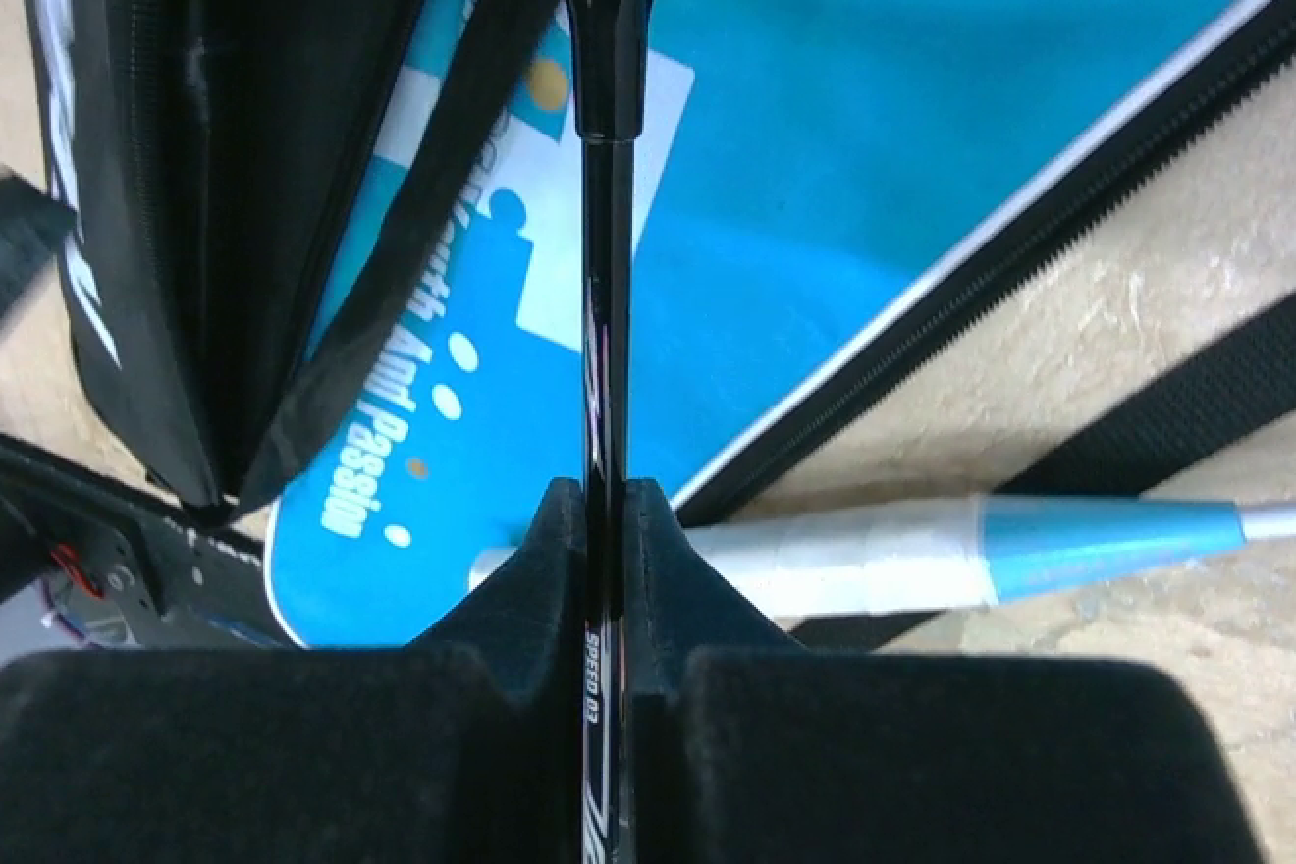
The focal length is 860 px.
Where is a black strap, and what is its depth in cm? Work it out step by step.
Pixel: (1261, 352)
Opposite edges: (1211, 341), (1264, 424)
Size in the image = √((1264 - 1211)² + (424 - 341)²) = 98 px
Physical size ≈ 1.9 cm
Distance from the camera = focal length · physical size / size in the image = 860 · 1.9 / 98 = 16.7 cm
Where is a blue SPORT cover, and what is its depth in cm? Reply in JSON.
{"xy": [866, 158], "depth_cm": 16.8}
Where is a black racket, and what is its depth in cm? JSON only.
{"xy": [603, 315], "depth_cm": 11.7}
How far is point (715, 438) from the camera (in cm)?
22.5
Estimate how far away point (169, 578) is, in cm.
44.3
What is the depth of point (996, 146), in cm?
15.6
